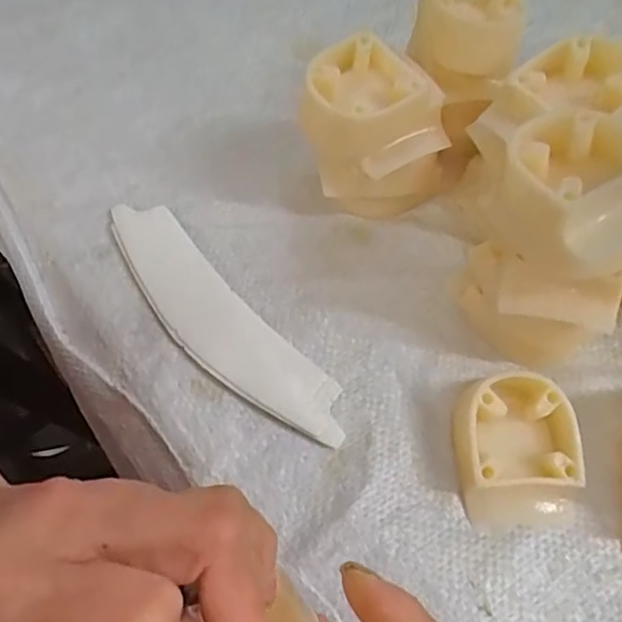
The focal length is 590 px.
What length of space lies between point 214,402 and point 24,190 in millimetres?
166

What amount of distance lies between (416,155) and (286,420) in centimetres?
13.9

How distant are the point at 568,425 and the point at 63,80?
34.1cm

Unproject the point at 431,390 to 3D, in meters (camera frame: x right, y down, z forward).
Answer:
(0.056, 0.037, 0.272)

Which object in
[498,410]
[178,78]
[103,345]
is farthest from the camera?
[178,78]

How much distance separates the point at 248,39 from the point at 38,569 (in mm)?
353

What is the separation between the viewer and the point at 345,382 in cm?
27.3

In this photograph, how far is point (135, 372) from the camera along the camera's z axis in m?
0.277

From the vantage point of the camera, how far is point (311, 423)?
0.257 metres

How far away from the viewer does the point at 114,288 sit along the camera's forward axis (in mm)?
296

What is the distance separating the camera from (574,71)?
0.266 meters

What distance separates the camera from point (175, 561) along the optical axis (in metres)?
0.147

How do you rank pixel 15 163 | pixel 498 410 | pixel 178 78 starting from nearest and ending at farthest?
pixel 498 410 → pixel 15 163 → pixel 178 78

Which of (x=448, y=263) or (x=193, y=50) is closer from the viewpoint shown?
(x=448, y=263)

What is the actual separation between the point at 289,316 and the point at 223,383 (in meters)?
0.047

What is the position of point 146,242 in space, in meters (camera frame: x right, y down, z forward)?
(-0.083, -0.035, 0.297)

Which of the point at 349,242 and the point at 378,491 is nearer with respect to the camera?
the point at 378,491

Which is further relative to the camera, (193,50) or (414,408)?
(193,50)

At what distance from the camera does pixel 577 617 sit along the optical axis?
0.228m

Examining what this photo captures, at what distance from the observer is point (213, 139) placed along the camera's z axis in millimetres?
347

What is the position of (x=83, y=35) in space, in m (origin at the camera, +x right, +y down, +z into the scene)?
(-0.150, -0.181, 0.387)

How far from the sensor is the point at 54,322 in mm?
300

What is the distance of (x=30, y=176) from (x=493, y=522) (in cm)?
29.7
